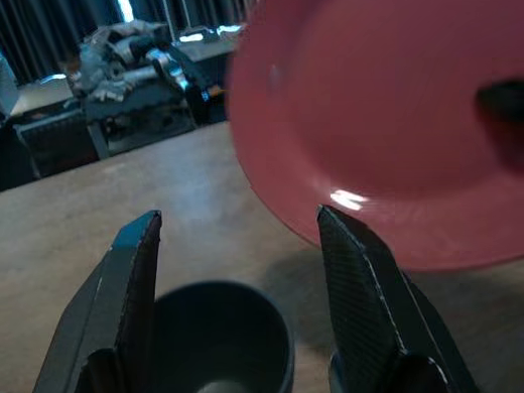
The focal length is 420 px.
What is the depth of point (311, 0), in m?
0.252
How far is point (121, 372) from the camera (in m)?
0.070
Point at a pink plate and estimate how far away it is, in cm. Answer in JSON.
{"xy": [379, 29], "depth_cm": 23.4}
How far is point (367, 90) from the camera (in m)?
0.240
